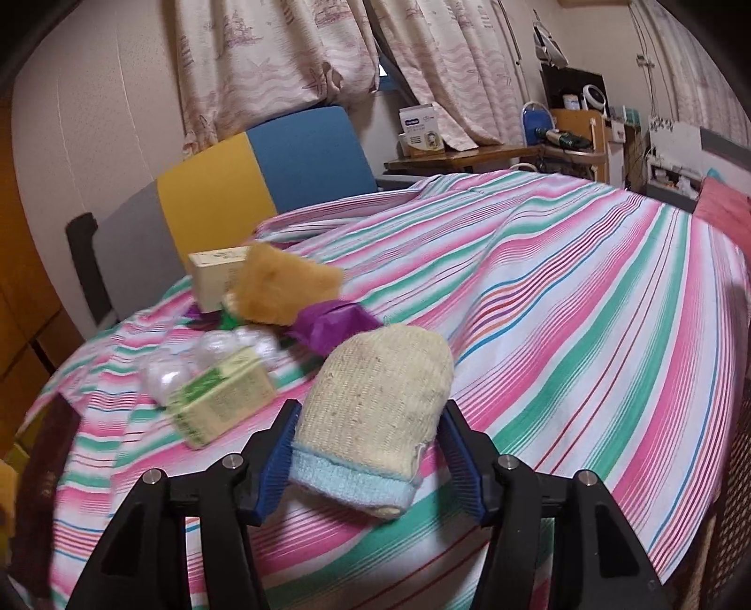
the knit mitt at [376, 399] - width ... 4.9 cm.
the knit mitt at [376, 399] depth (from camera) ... 9.5 cm.
